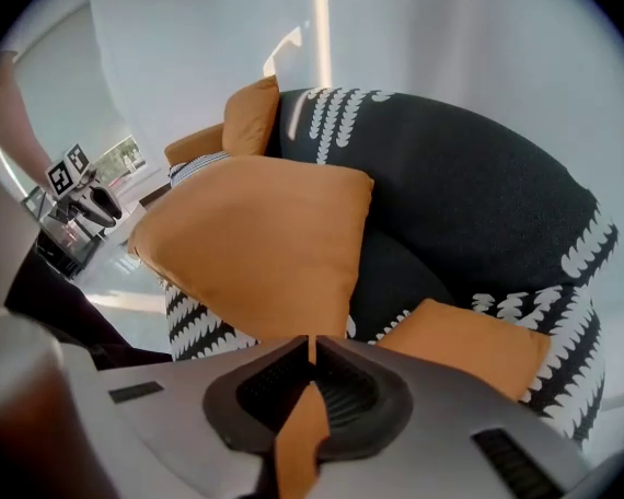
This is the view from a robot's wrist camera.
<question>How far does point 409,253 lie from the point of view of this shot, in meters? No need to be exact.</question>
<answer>Roughly 0.32 m.</answer>
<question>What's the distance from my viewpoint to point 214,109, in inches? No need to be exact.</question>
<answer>It's 51 in away.</answer>
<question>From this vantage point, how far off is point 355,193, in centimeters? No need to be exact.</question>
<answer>The depth is 29 cm.</answer>
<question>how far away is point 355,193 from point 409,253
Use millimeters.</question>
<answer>Straight line: 175 mm.</answer>
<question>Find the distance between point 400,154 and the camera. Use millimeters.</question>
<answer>299 mm, roughly.</answer>
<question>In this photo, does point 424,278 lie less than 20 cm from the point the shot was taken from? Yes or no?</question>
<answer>no</answer>
